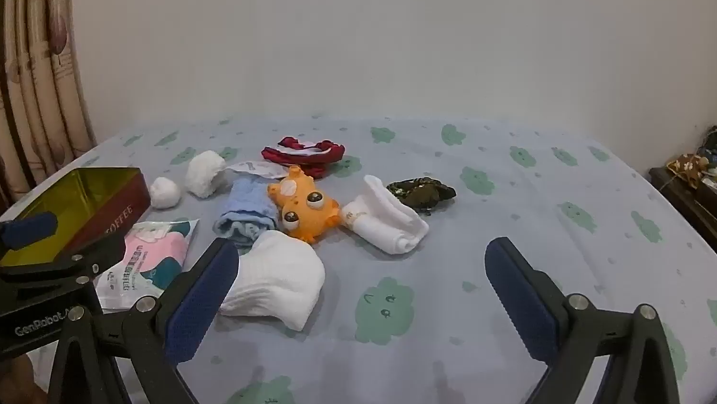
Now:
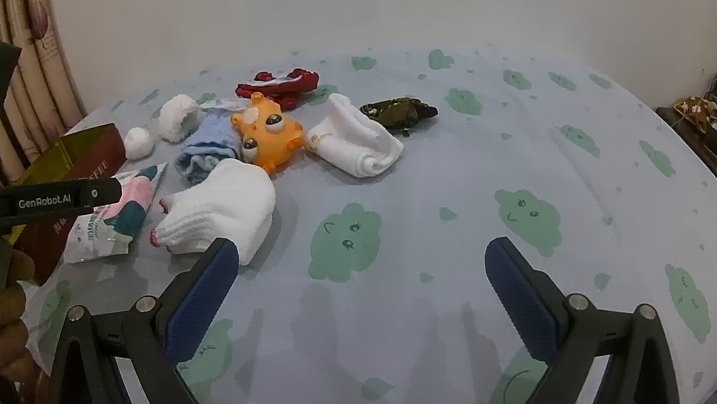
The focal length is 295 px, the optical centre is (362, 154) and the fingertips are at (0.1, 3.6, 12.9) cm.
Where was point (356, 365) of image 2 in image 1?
out of view
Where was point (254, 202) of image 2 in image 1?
[310, 277]
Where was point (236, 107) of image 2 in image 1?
[270, 175]
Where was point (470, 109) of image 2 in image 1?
[483, 189]
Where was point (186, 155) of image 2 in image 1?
[227, 220]
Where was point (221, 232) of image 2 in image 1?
[279, 303]
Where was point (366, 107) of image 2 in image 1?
[392, 186]
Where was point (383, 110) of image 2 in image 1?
[410, 192]
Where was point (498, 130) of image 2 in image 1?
[508, 210]
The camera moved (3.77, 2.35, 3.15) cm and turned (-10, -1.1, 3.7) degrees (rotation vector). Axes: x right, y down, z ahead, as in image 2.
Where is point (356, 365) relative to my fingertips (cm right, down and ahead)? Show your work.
In image 1: out of view, so can't triangulate
Depth ≈ 11.7 cm
Right of the camera ≈ -0.3 cm
Down from the camera ≈ 10.3 cm
From the fingertips = (right, down, depth) - fingertips = (-0.3, 10.3, 11.7) - (0.1, 3.6, 12.9) = (-0.4, 6.7, -1.2) cm
Would closing now pinch that exact spot? no
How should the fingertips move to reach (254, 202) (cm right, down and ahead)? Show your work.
In image 1: (310, 277)
Lens distortion: small
With the camera's turn undone = (310, 277) rotated by (10, 1.1, -3.7) degrees = (324, 223)
Shift in x = 324 - 254 = 70 px
Pixels from centre = 324 - 362 = -38 px
Depth = (focal length * move right - pixels from centre * move ahead) / shift = (295 * 3.77 - (-38) * 3.15) / 70 = (1112.15 - (-119.7)) / 70 = 1231.85 / 70 = 17.6 cm
Right of the camera ≈ -6.8 cm
Down from the camera ≈ 3.0 cm
From the fingertips = (right, down, depth) - fingertips = (-6.8, 3.0, 17.6) - (0.1, 3.6, 12.9) = (-6.9, -0.6, 4.7) cm
Would closing now pinch that exact spot? no
